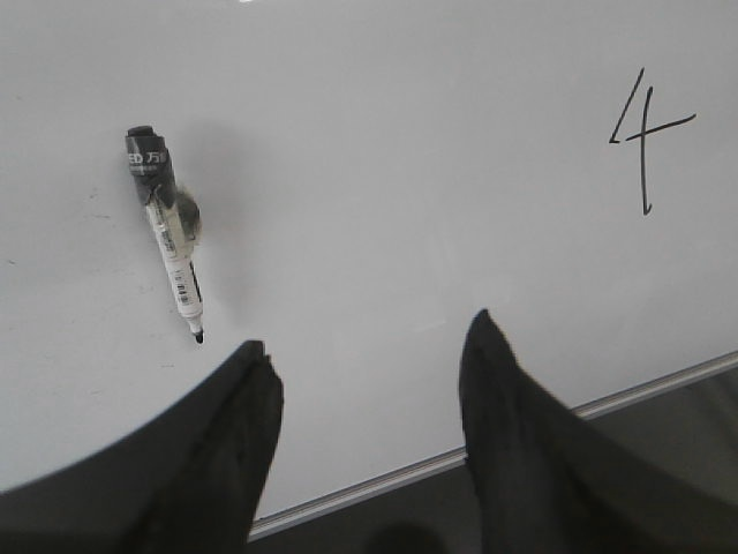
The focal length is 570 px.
> Please determine how far apart the spot at (x=191, y=218) and the spot at (x=429, y=203) are. Report lengths in inches. Digits only.
6.0
> Can you tell how far the spot at (x=149, y=319) is from the camera? Report lengths in inches. Digits only.
14.3
> Looking at this photo, what's the depth of the spot at (x=110, y=372)? Report lengths in inches. Digits only.
14.6
> What is the true 3D distance from the spot at (x=149, y=319) to the spot at (x=110, y=372)? Report lengths in inches. Digits only.
1.8
> What's the depth to the spot at (x=429, y=203)? Report lengths in inches. Digits only.
15.0
